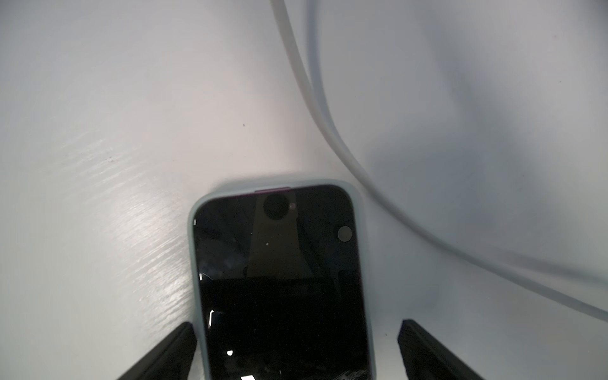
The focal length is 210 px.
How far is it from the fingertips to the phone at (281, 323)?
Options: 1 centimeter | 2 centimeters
1 centimeter
